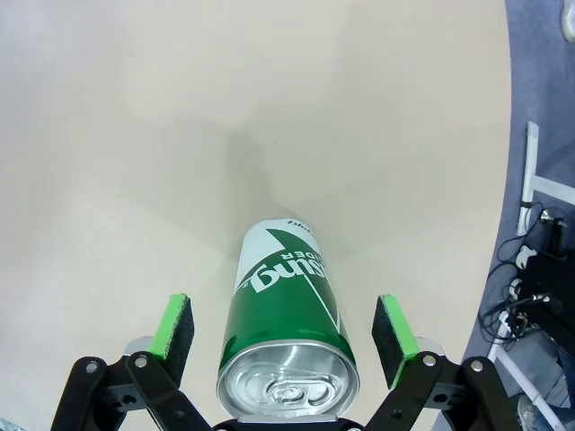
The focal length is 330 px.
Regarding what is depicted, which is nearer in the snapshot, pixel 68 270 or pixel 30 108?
pixel 30 108

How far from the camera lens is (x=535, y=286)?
3.467 feet

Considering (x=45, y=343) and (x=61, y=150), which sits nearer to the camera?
(x=61, y=150)

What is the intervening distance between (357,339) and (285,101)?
203 mm

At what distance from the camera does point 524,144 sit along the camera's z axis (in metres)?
1.045

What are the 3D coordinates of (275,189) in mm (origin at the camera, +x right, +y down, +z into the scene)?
(-9, -23, 225)

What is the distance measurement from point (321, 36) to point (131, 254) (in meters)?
0.212

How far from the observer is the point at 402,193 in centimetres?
23.2

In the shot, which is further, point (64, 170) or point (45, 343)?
point (45, 343)

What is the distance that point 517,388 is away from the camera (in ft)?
4.817

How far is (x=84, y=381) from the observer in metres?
0.074

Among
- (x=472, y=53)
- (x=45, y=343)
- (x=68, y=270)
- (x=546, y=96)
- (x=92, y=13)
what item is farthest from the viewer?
(x=546, y=96)

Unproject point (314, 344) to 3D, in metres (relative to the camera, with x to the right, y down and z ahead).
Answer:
(0.009, 0.040, 0.101)

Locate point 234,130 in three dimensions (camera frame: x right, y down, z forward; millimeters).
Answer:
(-36, -62, 211)

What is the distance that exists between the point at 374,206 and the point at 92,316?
0.844ft

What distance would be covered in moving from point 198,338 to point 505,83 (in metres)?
0.340

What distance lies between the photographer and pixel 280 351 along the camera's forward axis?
0.330 feet

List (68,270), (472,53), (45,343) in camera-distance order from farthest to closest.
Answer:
(45,343) > (68,270) > (472,53)

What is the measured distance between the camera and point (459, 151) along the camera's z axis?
226mm

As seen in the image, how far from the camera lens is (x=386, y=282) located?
0.829 feet

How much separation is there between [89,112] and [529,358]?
6.970 feet

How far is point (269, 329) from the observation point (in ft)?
0.347

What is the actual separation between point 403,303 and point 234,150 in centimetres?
18.6
